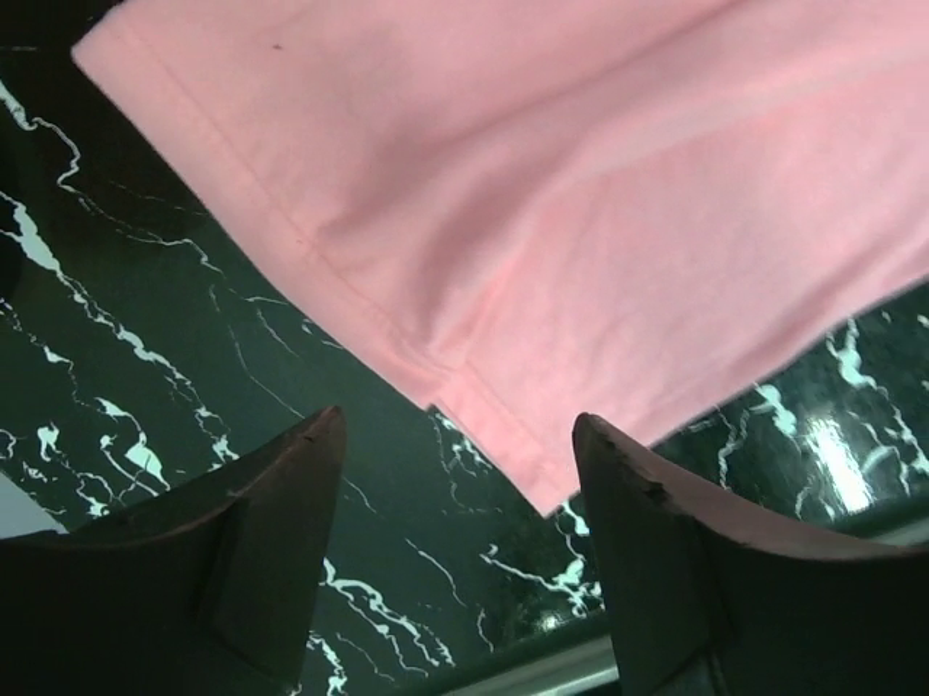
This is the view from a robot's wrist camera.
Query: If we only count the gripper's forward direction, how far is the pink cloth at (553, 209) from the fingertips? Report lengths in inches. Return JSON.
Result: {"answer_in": 3.9}
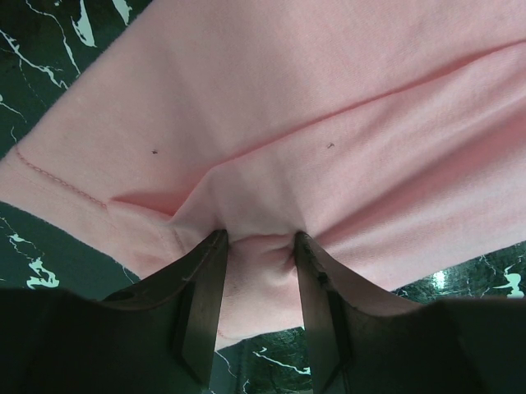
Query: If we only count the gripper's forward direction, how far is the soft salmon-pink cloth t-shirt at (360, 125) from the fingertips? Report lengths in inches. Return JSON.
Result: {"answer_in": 0.5}
